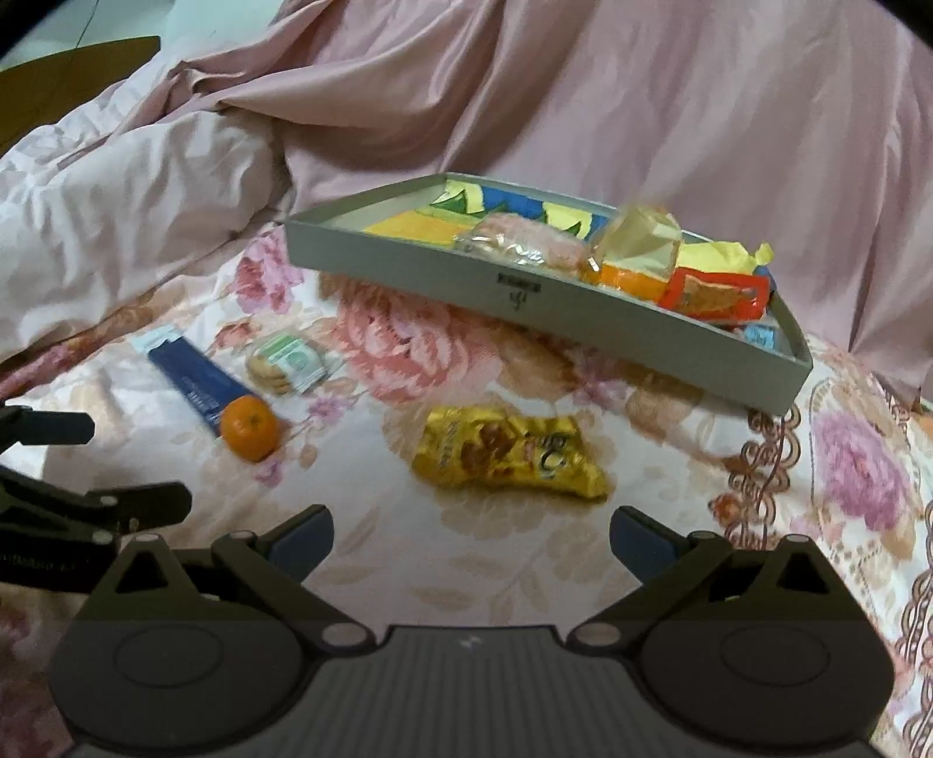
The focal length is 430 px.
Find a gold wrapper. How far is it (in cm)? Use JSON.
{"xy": [487, 446], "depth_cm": 23.5}
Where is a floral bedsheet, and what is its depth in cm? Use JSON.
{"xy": [840, 472], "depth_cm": 18.3}
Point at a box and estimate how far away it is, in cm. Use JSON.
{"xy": [325, 238], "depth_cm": 25.7}
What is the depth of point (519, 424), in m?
0.245
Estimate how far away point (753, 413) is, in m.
0.212
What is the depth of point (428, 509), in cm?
21.4
